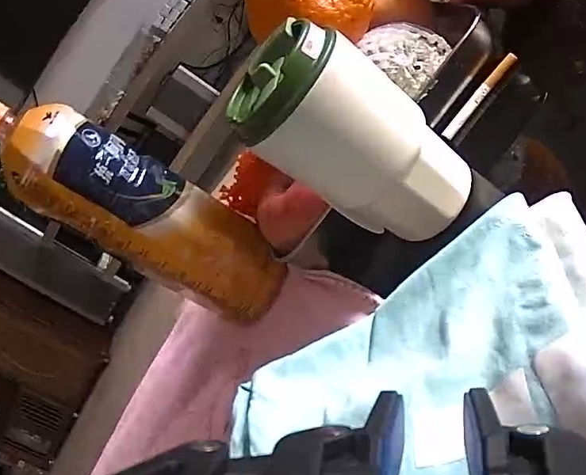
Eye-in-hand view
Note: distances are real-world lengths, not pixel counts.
Calculate the distance from point 42,276 to point 488,233.
2.52 m
Calculate the distance from point 162,119 to point 323,230.
2.00 m
Calculate the distance from point 469,136 to point 559,252.
0.19 m
How far into the scene is point 323,230, counting from the camera?
0.44 m
Depth reading at point 488,233?
0.26 m
is point 465,207 closer than 0.2 m to the camera
Write 1 for yes and 0 for no.
0
how far away is point 469,136 from the camera in this shot
0.41 m
Tell me the distance from the viewpoint to point 42,276.
2.46 m
